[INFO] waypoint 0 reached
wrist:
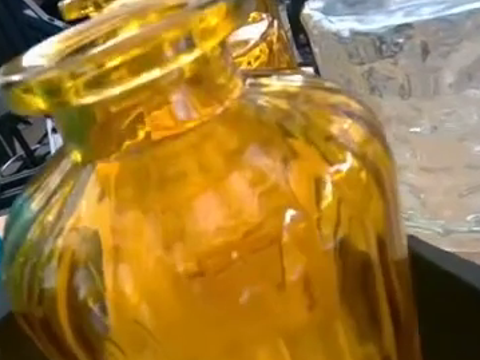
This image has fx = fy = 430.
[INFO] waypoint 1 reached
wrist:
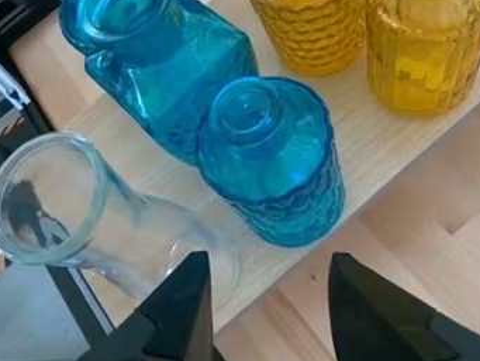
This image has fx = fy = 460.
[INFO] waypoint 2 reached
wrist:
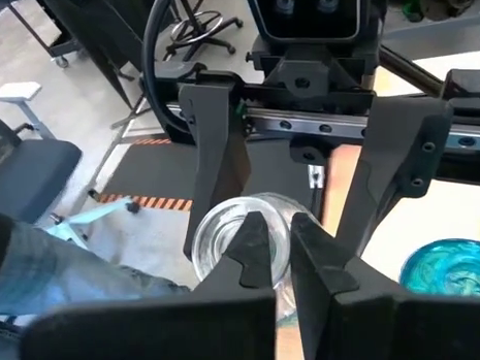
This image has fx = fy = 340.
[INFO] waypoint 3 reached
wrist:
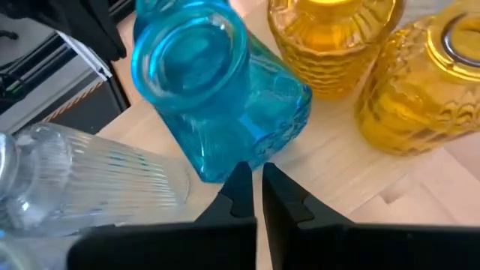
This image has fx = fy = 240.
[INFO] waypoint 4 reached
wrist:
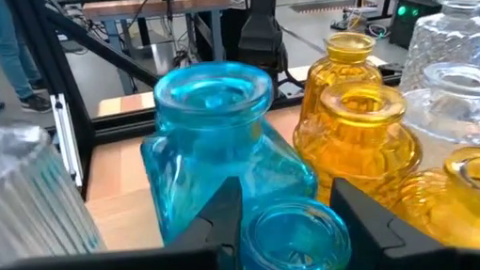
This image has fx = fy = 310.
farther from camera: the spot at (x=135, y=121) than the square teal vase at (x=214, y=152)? yes
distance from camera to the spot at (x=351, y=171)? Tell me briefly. Roughly 6.2 inches.
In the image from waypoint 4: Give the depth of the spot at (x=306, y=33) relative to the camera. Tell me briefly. 140.8 inches or so.
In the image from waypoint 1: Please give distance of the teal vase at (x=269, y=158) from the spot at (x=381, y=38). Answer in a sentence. They're about 3.7 inches apart.
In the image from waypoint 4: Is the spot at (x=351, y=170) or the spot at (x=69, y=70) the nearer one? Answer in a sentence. That would be the spot at (x=351, y=170).
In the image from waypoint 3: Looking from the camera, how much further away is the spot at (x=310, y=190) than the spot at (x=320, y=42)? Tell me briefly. Approximately 2.3 inches.
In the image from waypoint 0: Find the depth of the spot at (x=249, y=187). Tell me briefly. Around 2.8 inches.
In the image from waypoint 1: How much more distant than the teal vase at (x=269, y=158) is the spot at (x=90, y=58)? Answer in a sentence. Depth difference is 1.4 inches.
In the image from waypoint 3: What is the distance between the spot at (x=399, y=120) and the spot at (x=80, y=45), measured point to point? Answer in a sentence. It's about 20.2 inches.
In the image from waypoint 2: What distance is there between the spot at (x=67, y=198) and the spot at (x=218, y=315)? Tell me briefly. About 88.0 inches, straight-line.
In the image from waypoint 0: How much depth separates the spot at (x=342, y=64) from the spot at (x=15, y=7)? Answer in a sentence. The spot at (x=15, y=7) is 14.4 inches farther back.
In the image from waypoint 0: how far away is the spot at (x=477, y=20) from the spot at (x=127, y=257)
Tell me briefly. About 3.3 inches apart.
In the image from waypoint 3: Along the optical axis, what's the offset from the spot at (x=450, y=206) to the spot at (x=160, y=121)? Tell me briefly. Close to -1.4 inches.
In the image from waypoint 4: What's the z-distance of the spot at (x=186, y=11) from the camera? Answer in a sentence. The spot at (x=186, y=11) sits about 64.5 inches away.
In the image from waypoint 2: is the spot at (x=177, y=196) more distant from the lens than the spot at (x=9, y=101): yes
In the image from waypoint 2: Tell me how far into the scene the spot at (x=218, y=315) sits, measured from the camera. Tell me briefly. Approximately 1.7 inches.
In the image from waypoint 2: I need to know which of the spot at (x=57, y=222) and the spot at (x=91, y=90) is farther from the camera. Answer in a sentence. It would be the spot at (x=91, y=90).
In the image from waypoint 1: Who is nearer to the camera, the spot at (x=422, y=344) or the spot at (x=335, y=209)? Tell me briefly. The spot at (x=422, y=344), I think.
